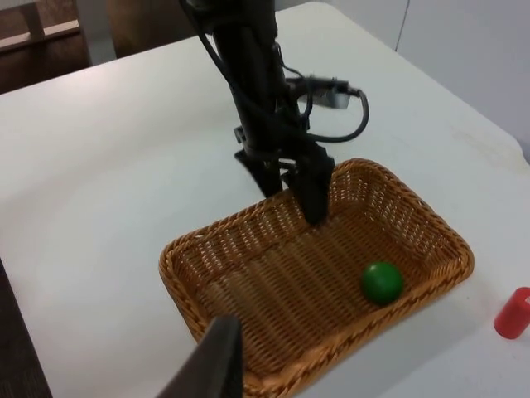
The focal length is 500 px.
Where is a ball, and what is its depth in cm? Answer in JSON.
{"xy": [383, 281], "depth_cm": 52.6}
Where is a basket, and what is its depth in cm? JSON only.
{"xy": [248, 249], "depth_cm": 57.7}
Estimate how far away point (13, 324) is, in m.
0.55
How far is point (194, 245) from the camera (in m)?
0.53
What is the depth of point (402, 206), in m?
0.59
